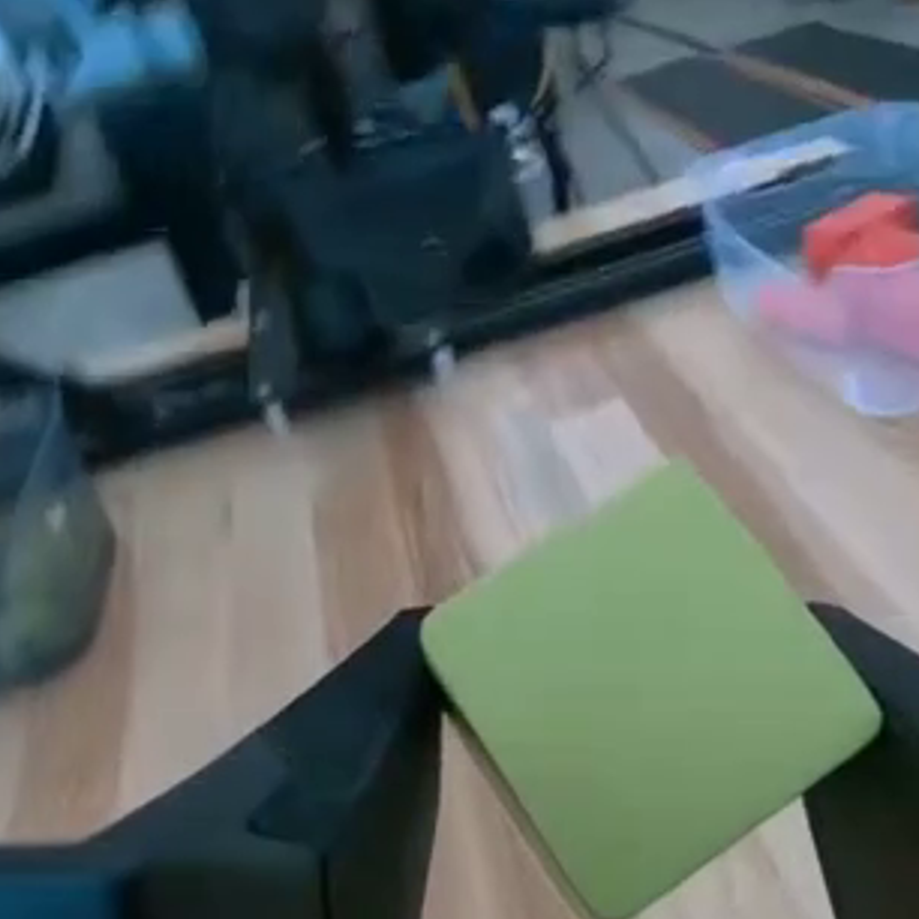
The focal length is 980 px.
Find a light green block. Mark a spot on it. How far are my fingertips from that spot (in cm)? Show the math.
Where the fingertips would meet: at (598, 658), depth ≈ 10.9 cm
Light green block: at (659, 695), depth ≈ 8.1 cm
Ahead = object depth - fingertip depth = 8.1 - 10.9 = -2.8 cm
Right of the fingertips ≈ 0.2 cm
Down from the fingertips ≈ -0.2 cm
Distance = √(ahead² + right² + down²) = √((-2.8)² + 0.2² + (-0.2)²) = 2.8 cm
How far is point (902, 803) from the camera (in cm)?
7.5
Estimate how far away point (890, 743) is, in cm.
7.7
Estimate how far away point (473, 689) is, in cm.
8.2
